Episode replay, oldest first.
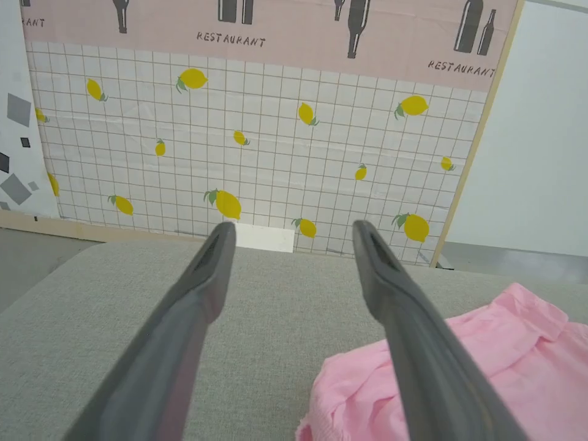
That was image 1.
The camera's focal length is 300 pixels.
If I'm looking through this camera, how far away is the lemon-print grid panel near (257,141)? 845 mm.
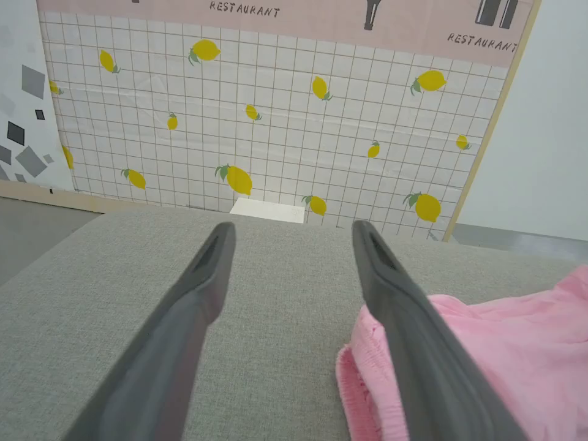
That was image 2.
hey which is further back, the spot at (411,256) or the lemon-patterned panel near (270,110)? The lemon-patterned panel near (270,110).
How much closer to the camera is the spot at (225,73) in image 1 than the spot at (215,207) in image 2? 220 mm.
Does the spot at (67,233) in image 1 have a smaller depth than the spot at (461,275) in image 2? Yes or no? No.
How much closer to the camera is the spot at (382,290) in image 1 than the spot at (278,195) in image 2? 854 mm.
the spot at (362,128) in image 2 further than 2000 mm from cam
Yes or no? No.
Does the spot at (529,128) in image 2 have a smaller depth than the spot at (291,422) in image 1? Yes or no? No.
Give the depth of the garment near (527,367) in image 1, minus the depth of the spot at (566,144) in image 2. -688 mm.
